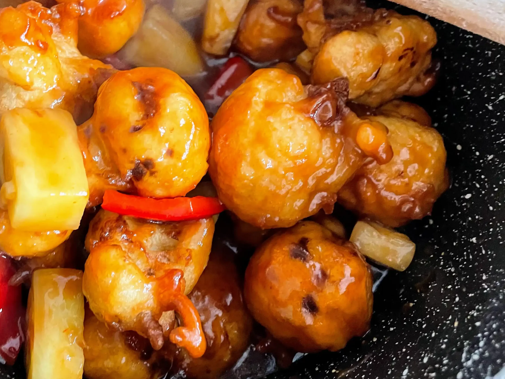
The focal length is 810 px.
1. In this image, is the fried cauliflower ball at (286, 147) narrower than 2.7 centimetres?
No.
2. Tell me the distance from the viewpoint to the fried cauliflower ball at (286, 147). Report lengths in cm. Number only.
23
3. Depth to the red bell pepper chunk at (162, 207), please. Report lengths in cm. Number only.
23
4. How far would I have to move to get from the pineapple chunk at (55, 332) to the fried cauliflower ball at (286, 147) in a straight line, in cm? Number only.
8
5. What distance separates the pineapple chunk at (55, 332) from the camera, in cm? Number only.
23
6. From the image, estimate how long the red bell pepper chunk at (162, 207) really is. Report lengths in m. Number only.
0.03
